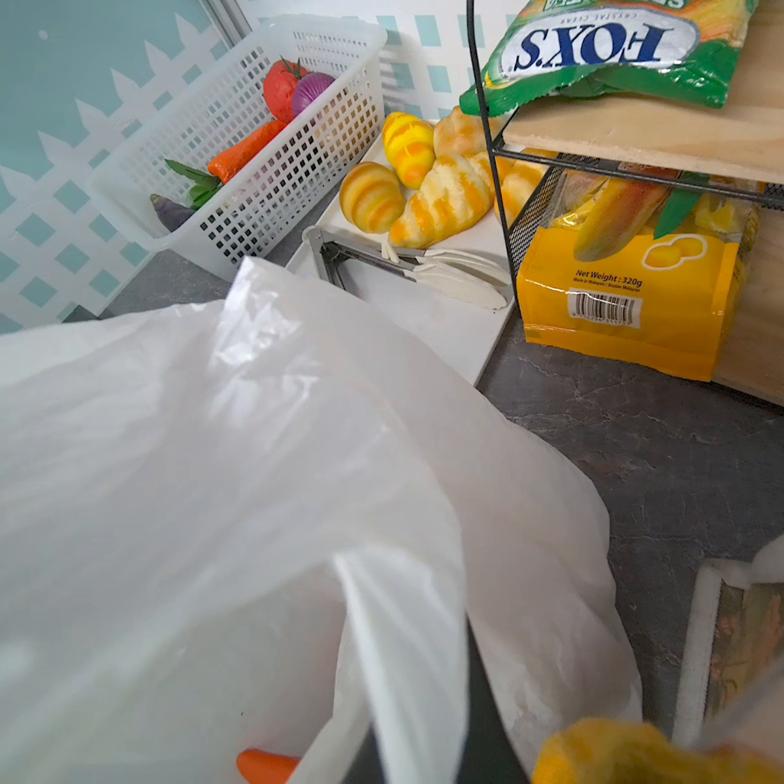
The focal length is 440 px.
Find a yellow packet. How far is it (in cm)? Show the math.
Position in the image: (641, 306)
Endpoints: (529, 247), (738, 295)
Size in pixels = √((738 − 529)² + (295 − 247)²) = 214 px
Real size ≈ 13.3 cm
Distance = focal length × real size / size in pixels = 440 × 13.3 / 214 = 27.3 cm
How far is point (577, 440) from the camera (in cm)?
32.3
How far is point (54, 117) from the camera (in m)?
0.553
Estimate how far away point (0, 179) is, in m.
0.534
